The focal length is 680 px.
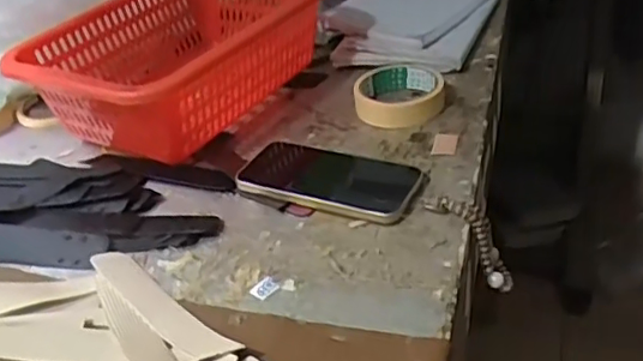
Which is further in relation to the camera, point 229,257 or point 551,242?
point 551,242

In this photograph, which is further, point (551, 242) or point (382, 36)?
point (551, 242)

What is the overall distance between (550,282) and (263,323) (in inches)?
41.54

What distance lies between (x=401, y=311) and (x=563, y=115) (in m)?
1.152

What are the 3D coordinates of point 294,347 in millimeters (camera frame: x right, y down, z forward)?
(-18, 113, 461)

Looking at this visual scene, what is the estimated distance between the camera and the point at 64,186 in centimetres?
62.9

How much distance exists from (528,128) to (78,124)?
1.102 m

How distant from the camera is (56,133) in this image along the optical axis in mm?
749

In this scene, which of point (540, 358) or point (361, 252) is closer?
point (361, 252)

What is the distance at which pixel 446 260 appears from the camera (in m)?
0.514

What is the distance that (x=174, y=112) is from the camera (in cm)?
61.6

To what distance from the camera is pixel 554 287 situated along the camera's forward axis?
1393 millimetres

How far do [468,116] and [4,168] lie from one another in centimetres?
47.2

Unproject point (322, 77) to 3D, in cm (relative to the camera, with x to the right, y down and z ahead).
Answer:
(0.1, -12.1, 79.7)

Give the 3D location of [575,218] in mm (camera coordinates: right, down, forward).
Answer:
(551, 83, 1472)

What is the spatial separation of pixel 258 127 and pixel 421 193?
8.53 inches

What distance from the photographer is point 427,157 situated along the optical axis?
2.048ft

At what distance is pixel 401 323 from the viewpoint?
18.35 inches

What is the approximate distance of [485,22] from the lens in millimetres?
851

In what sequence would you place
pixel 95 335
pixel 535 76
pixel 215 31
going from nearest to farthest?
1. pixel 95 335
2. pixel 215 31
3. pixel 535 76

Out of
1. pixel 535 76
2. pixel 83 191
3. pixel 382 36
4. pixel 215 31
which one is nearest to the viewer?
pixel 83 191

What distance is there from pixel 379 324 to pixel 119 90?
29.8cm

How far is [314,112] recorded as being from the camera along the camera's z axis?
723mm
